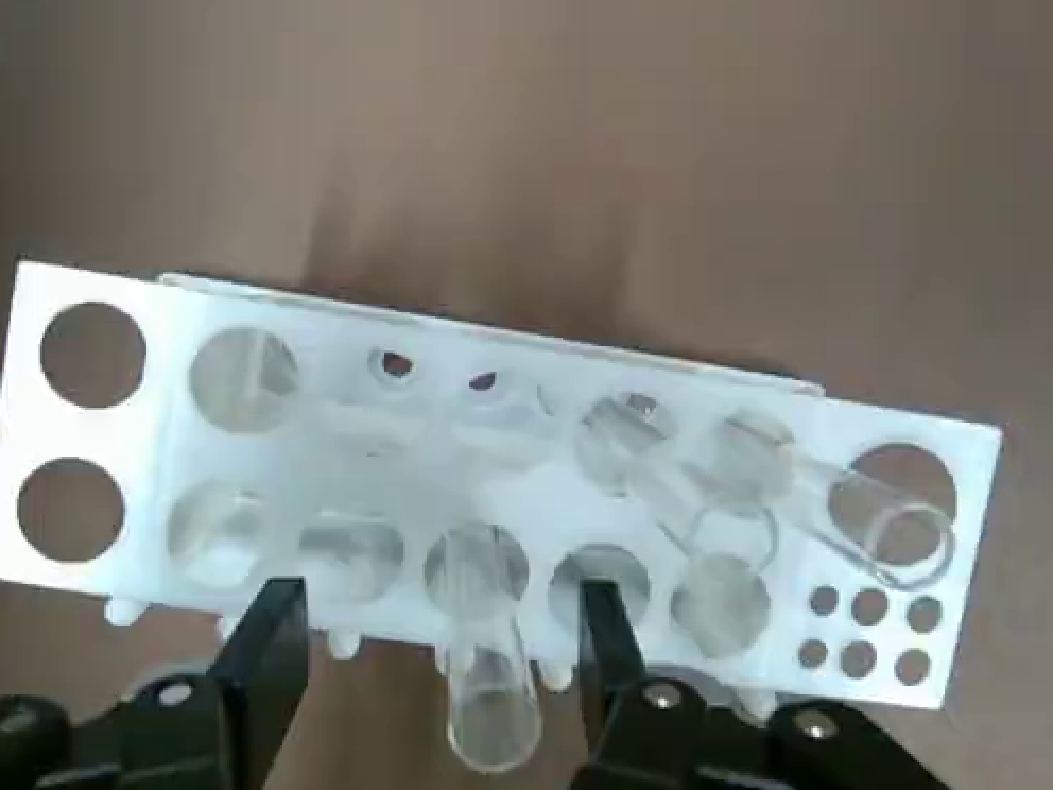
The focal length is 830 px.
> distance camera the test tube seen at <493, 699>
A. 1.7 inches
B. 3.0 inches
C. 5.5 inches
C
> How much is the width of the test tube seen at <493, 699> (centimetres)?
1.5 centimetres
